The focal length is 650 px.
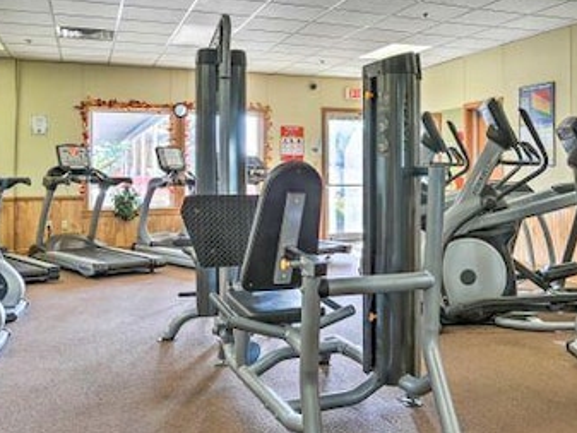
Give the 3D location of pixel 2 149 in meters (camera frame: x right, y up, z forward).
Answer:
(-3.83, 0.94, 9.48)

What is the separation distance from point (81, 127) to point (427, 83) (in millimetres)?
5065

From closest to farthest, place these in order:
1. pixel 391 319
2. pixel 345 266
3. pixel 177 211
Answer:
1. pixel 391 319
2. pixel 345 266
3. pixel 177 211

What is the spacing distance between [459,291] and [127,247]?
19.8 feet

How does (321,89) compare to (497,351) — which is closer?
(497,351)

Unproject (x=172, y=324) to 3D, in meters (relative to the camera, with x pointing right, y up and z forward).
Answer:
(-0.78, -0.74, 4.76)

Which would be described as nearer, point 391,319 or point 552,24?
point 391,319

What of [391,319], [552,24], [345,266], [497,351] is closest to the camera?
[391,319]

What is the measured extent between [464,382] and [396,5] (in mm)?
3843

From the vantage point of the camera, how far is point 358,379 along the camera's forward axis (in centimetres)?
370

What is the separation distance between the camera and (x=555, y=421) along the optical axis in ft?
9.73

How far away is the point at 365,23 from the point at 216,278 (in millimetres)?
3563

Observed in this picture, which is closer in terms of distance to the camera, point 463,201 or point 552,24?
point 463,201

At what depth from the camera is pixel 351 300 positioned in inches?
229

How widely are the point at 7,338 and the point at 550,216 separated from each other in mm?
5400

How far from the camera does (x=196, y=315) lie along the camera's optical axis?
4.82 metres

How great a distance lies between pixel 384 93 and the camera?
9.55 ft

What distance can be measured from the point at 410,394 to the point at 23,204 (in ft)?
25.9

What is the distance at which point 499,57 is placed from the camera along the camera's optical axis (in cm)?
780

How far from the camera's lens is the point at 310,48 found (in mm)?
8236

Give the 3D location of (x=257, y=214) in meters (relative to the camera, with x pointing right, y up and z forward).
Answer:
(-0.12, 0.01, 2.84)

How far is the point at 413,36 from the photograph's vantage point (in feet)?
24.3

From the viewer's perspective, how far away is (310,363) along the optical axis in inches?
106
